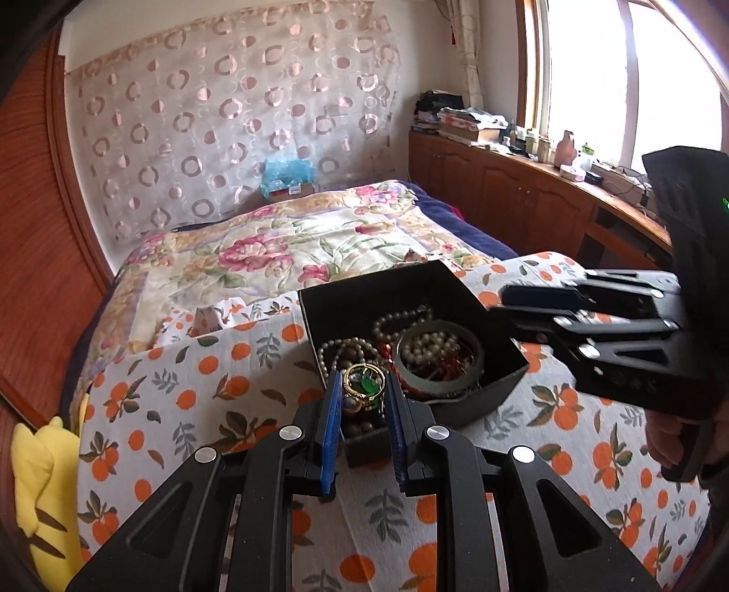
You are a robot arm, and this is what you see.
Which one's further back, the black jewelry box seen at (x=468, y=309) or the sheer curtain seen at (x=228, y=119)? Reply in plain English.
Of the black jewelry box seen at (x=468, y=309) and the sheer curtain seen at (x=228, y=119), the one sitting further away is the sheer curtain.
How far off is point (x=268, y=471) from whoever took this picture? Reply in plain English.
The estimated depth of point (x=268, y=471) from the camera is 6.2 cm.
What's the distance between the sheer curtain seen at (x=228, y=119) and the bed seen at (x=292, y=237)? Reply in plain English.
The sheer curtain seen at (x=228, y=119) and the bed seen at (x=292, y=237) are 117.3 cm apart.
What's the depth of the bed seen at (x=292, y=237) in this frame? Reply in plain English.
From the lens, the bed seen at (x=292, y=237) is about 101.1 cm away.
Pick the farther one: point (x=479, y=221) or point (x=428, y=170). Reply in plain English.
When point (x=479, y=221) and point (x=428, y=170) are compared by camera distance, the farther is point (x=428, y=170).
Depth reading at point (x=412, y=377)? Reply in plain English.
From the lens, point (x=412, y=377) is about 19.2 cm away.
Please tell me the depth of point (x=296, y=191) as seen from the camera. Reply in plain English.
The z-distance from the camera to point (x=296, y=191) is 164.1 cm.
